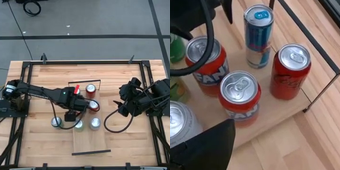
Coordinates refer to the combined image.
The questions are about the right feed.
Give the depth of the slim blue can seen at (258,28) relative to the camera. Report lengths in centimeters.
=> Seen from the camera, the slim blue can seen at (258,28) lies at a depth of 32.1 cm.
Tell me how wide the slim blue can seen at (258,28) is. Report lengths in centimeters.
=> The real-world width of the slim blue can seen at (258,28) is close to 5.1 cm.
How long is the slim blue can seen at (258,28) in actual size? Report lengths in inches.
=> The estimated length of the slim blue can seen at (258,28) is 5.4 in.
